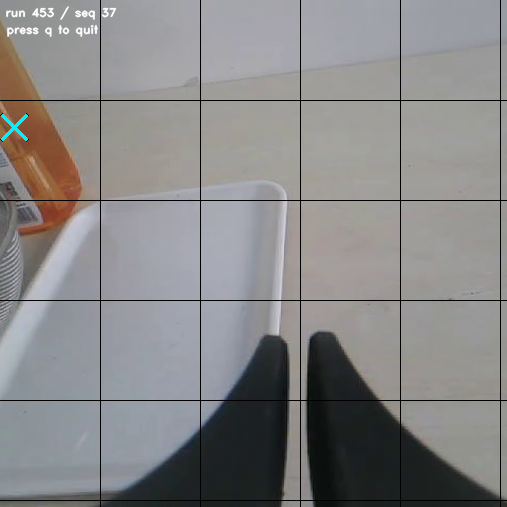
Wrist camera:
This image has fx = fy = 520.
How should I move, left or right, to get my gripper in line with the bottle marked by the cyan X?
Easy: left.
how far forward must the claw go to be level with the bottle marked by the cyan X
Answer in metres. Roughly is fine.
About 0.32 metres.
